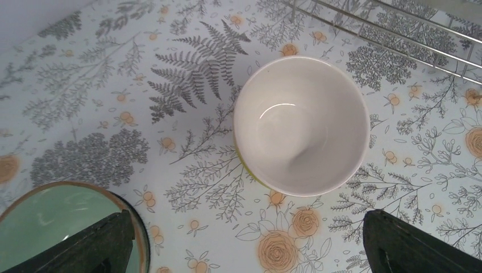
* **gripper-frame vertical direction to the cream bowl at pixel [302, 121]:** down
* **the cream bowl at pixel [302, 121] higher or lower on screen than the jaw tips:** higher
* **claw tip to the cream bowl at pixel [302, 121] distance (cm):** 17.2
